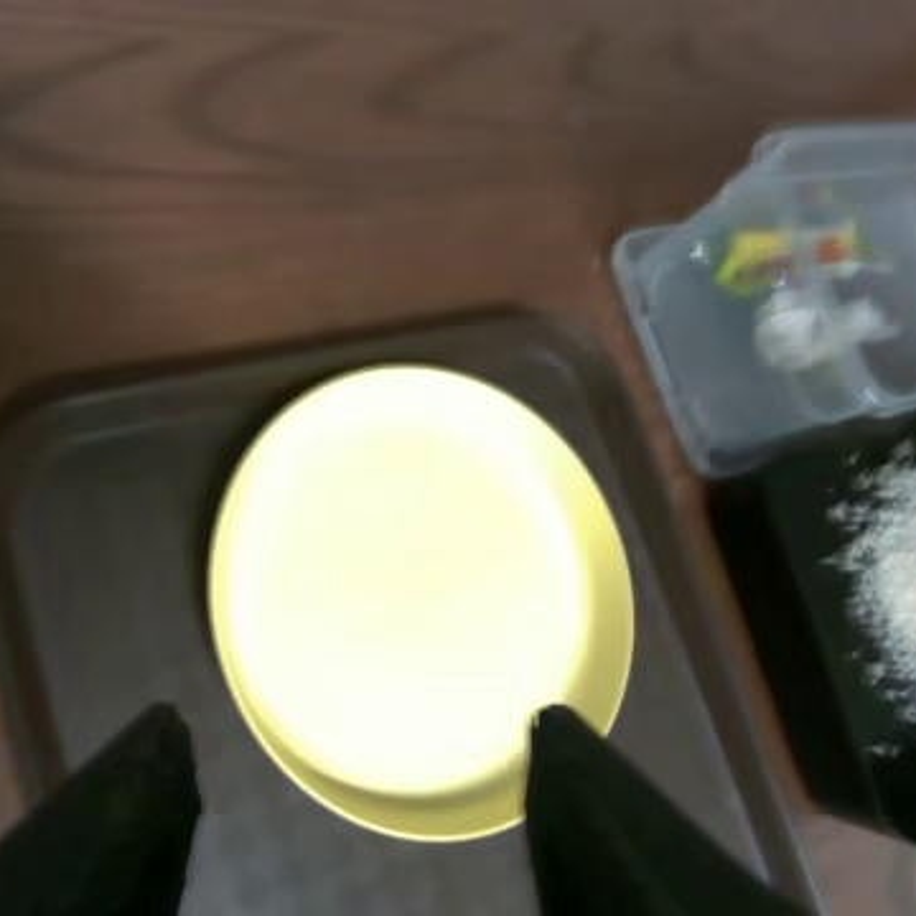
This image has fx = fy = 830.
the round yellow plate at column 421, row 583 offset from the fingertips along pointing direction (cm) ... 21.6
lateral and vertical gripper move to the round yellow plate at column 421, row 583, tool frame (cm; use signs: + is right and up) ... [3.0, -12.6]
